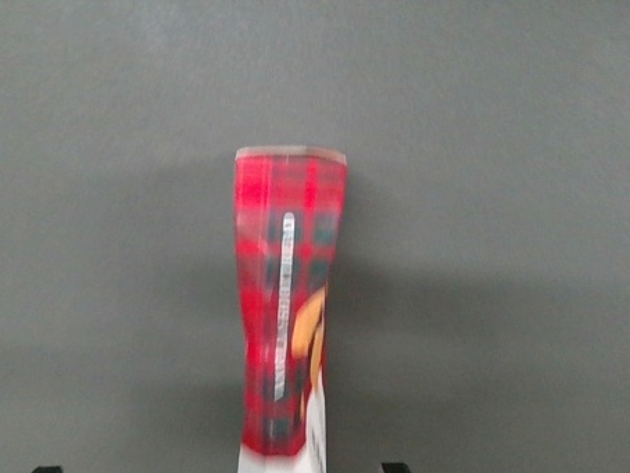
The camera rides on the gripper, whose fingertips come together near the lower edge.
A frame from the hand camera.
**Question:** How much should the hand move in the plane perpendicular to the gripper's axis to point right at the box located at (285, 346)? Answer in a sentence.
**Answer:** The sideways and vertical offset from the gripper's axis to the box located at (285, 346) is 0.023 metres right and 0.024 metres up.

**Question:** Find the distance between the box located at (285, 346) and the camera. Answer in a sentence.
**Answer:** The box located at (285, 346) lies at roughly 0.211 metres from the camera.

